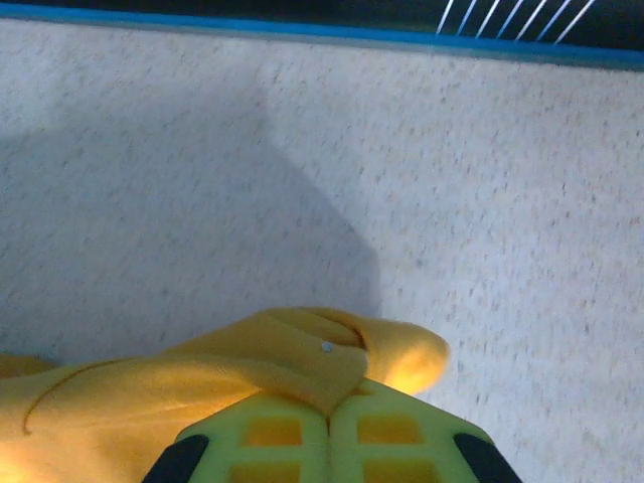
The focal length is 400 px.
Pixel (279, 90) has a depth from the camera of 323 mm.
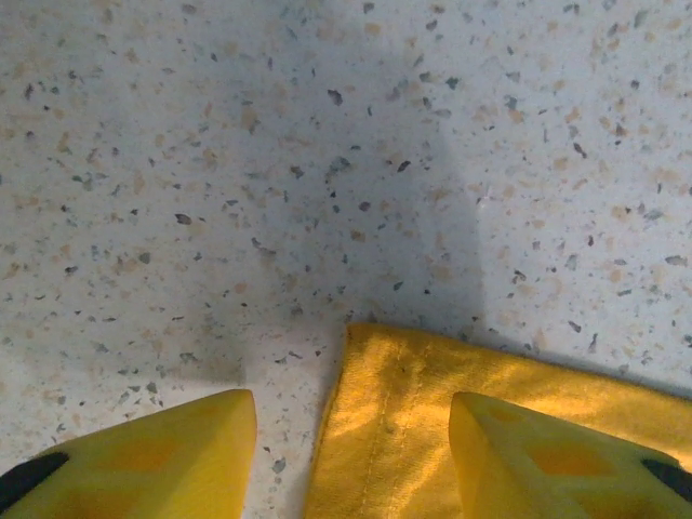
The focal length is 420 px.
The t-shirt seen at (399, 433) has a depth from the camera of 104 mm.
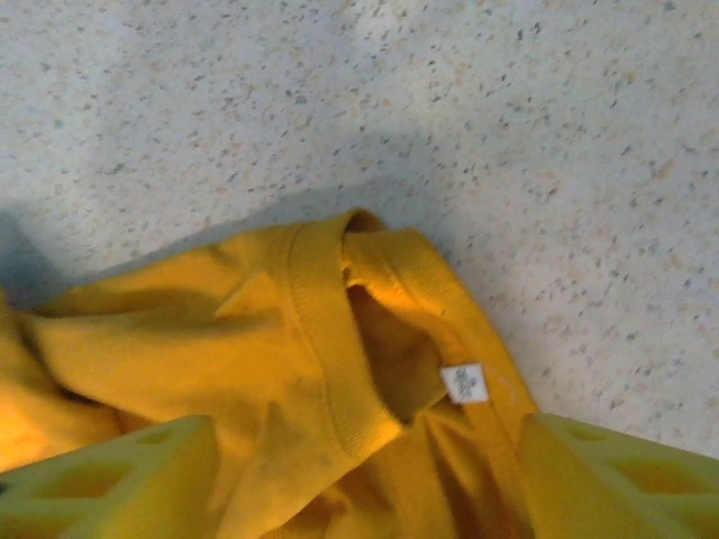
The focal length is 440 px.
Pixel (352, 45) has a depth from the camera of 190 mm.
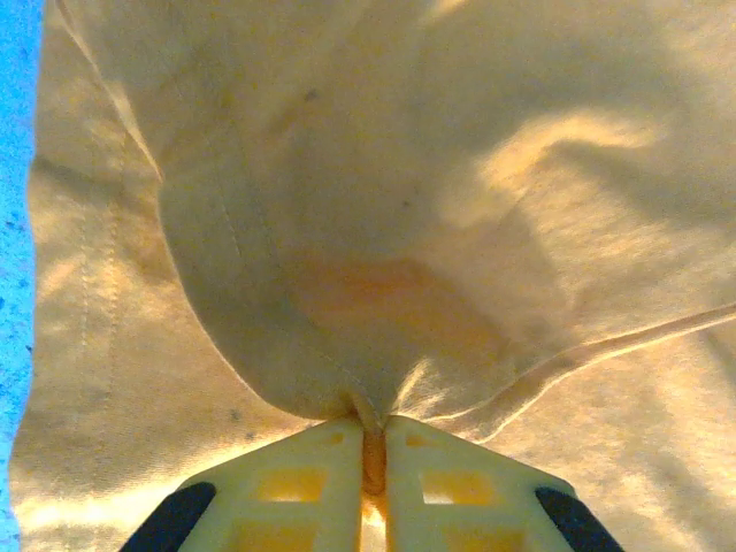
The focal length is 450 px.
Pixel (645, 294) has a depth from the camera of 136 mm.
